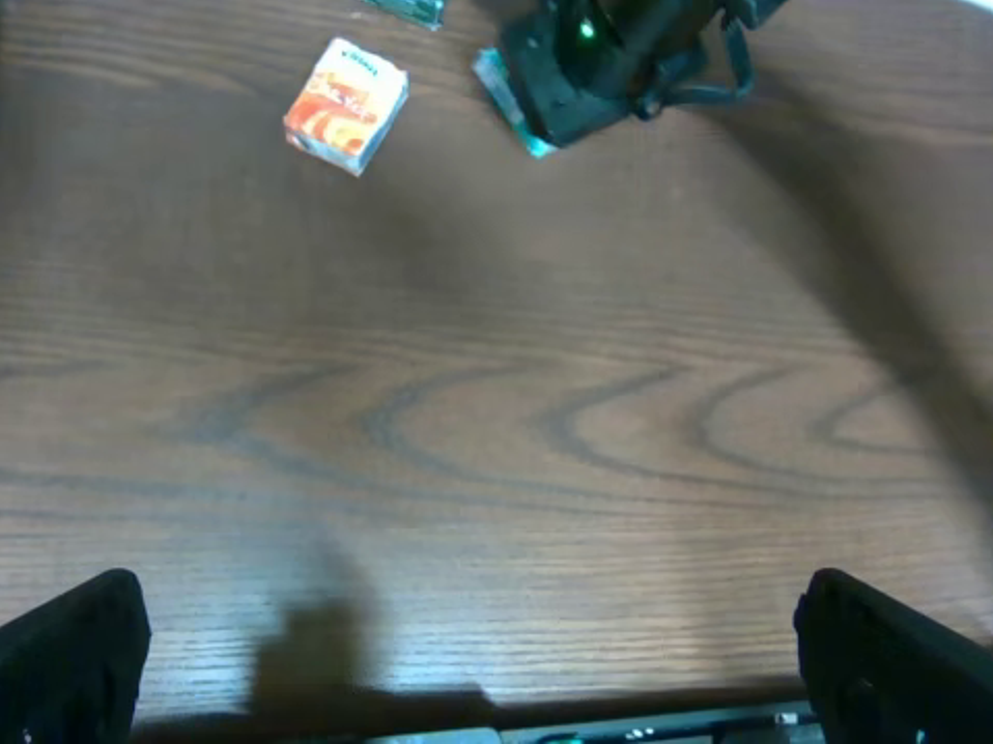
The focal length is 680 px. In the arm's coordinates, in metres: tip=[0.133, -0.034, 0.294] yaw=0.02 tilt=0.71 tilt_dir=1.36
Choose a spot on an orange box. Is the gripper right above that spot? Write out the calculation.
Orange box: at (343, 112)
Going straight down, the gripper lands at: (358, 552)
Gap right in the image: about -0.023 m
Gap up in the image: about 0.263 m
Image right, in the arm's axes = (cos(yaw), sin(yaw)) = (cos(0.02), sin(0.02)) = (1.000, 0.020)
Image up, in the arm's axes = (-sin(yaw), cos(yaw)) = (-0.020, 1.000)
Move = gap right * image right + gap up * image up = -0.023 * (1.000, 0.020) + 0.263 * (-0.020, 1.000) = (-0.028, 0.263) m
New position = tip + move = (0.133, -0.034) + (-0.028, 0.263) = (0.105, 0.229) m
Length of the move = sqrt((-0.028)^2 + 0.263^2) = 0.264 m
Lined up (within 0.02 m)? 0.264 >= 0.02, so no
